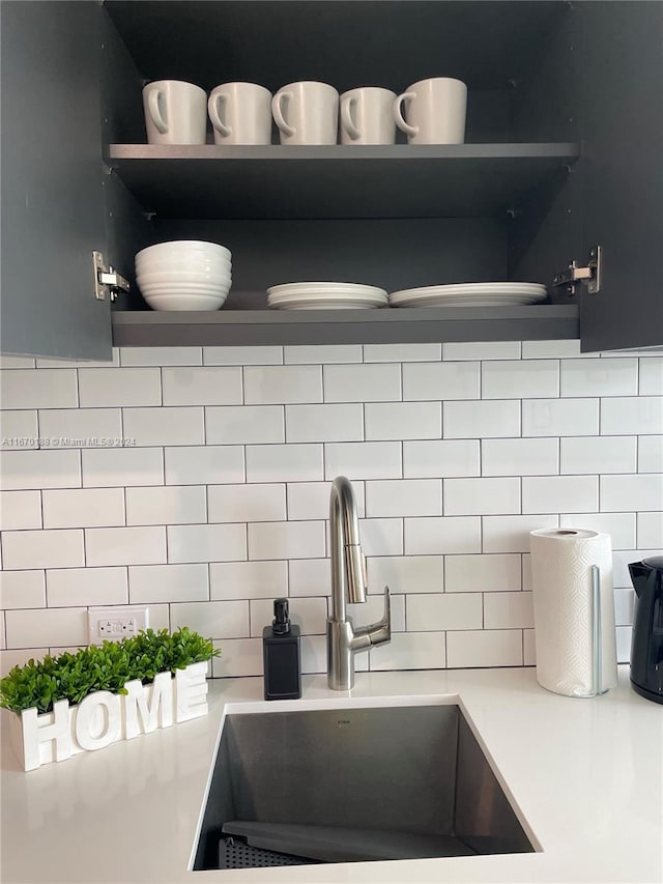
Does the white planter box lie beyond 3 m of the camera? -> nope
Depth reading at the paper towel roll? -> 1.6 m
Estimate depth: the spot at pixel x=568, y=649. -> 1.6 m
Depth estimate for the stacked white plate at x=470, y=294, please. -> 1.4 m
depth of the white ceramic mug at x=433, y=111 -> 1.4 m
Is the spot at pixel x=285, y=520 at a shallower depth than the open shelf at x=339, y=179? -> nope
Camera-to-black soap dispenser range? -> 1.6 m
Distance between the stacked white plate at x=470, y=294 and the open shelf at x=339, y=179 please -> 0.3 m
